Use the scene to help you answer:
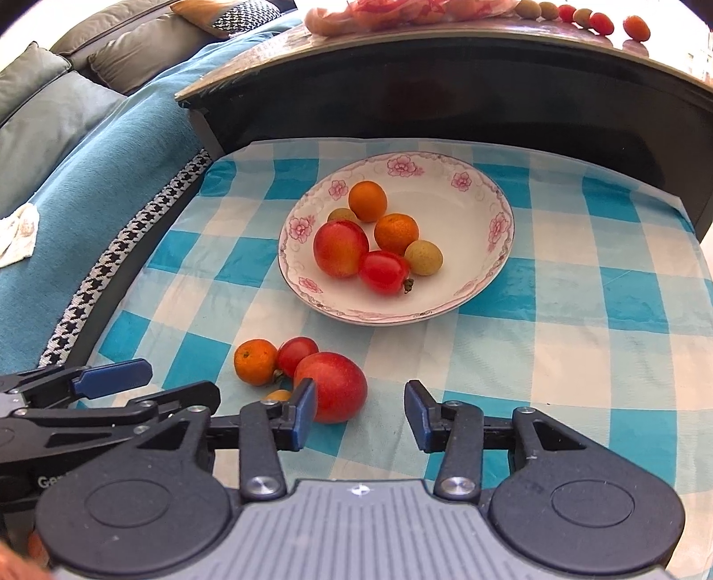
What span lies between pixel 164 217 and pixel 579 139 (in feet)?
1.56

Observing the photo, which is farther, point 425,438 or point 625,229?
point 625,229

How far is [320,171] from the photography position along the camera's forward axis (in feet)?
1.14

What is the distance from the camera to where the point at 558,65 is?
0.18 meters

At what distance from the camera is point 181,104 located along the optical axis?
292 mm

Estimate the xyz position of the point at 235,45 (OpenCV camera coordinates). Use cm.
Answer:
(-24.2, -52.1, 46.5)

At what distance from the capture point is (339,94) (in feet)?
0.91

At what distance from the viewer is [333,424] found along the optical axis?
8.22 inches

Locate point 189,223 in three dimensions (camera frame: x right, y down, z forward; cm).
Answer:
(-20.6, -10.6, 35.6)

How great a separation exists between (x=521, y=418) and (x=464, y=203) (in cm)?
22.5

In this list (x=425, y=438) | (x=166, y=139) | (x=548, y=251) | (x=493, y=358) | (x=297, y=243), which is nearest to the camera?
(x=425, y=438)

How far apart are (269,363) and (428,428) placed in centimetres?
15.0

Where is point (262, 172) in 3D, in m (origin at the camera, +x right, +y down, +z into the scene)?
(-0.116, -0.166, 0.366)

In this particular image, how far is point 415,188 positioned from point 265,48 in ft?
0.96

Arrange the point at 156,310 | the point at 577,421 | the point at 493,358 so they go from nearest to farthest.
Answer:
the point at 577,421 → the point at 493,358 → the point at 156,310

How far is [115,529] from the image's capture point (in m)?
0.04

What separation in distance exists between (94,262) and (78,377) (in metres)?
0.19

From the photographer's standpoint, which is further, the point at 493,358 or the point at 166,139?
the point at 166,139

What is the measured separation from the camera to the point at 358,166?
29.9 centimetres

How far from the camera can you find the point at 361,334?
0.784 feet

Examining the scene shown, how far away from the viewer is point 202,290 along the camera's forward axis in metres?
0.30

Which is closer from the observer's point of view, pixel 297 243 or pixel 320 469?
pixel 320 469

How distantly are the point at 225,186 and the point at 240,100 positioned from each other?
0.11 meters
